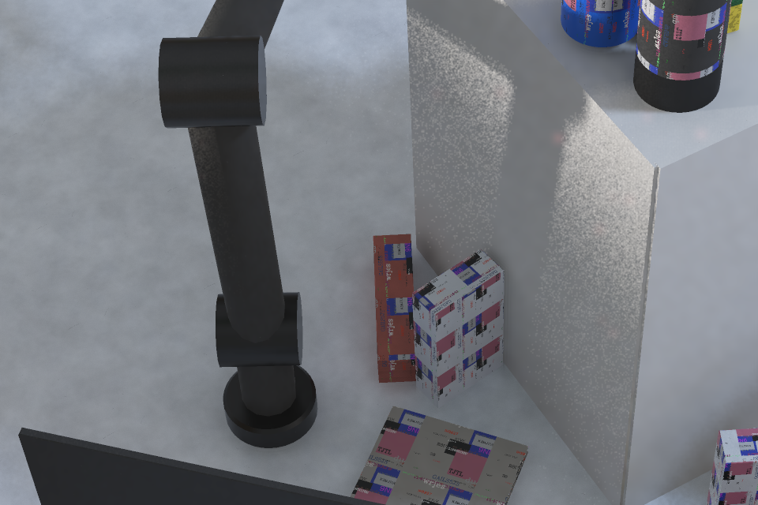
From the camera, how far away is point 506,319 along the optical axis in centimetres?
212.5

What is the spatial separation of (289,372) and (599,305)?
38.8cm

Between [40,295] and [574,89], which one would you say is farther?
[40,295]

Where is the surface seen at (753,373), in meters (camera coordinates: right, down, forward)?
(0.387, 0.125, 1.982)

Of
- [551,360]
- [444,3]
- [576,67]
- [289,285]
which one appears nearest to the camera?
[576,67]

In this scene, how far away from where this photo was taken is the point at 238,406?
2.13 meters

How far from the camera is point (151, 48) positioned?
2.55m

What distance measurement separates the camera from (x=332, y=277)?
228.3cm

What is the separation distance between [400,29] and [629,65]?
870 millimetres

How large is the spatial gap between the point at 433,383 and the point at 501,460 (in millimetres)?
115

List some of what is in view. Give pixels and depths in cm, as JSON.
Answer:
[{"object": "box", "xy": [394, 308], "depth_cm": 219.7}]

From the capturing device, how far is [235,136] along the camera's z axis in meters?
1.71

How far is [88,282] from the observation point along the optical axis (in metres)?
2.29

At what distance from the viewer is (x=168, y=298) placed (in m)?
2.27

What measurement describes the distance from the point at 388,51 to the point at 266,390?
62.3 centimetres

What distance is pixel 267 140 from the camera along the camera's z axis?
7.977 feet

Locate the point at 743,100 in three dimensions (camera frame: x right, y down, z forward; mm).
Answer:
(319, -133, 1679)

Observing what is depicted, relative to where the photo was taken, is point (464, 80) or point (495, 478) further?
point (495, 478)
